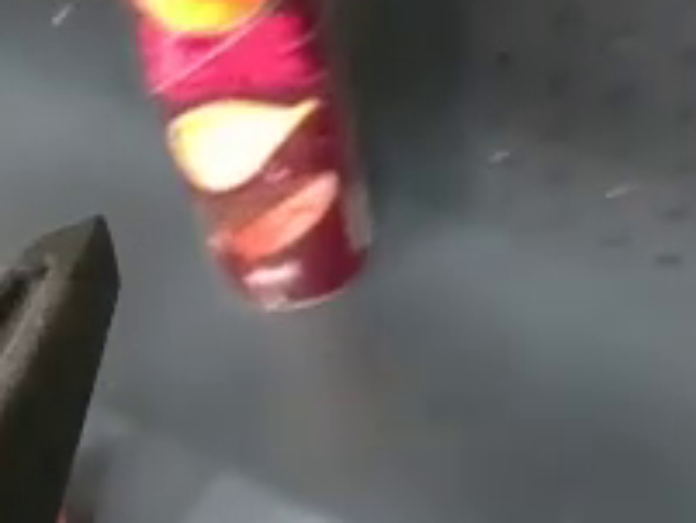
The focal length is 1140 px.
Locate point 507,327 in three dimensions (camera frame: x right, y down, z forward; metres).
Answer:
(0.067, 0.028, 0.467)

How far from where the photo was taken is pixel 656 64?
1.228 feet

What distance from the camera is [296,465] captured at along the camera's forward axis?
1.435ft

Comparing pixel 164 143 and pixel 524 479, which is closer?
pixel 524 479

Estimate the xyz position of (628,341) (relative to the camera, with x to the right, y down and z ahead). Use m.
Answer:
(0.116, 0.033, 0.457)

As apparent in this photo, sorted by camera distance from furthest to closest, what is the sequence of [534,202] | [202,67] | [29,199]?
[29,199]
[534,202]
[202,67]

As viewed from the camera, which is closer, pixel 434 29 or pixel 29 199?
pixel 434 29

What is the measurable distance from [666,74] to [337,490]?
19.4 cm

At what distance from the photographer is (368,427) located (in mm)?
444

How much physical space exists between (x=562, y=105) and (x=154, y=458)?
0.208 meters

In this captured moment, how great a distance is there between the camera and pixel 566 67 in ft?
1.304

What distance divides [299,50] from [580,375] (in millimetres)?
172

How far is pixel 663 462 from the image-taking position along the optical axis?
0.416m

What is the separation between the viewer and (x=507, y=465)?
0.424 meters

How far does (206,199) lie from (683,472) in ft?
0.681

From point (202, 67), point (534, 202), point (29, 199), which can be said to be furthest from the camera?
point (29, 199)

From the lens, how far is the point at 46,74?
23.96 inches

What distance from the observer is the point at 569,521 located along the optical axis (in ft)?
1.324

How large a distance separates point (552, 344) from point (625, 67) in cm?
12.8

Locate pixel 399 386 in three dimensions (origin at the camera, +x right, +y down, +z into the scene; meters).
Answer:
(0.022, 0.050, 0.456)

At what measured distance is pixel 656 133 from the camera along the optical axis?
39.3 cm

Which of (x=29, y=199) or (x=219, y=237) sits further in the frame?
(x=29, y=199)

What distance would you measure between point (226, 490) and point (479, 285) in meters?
0.134
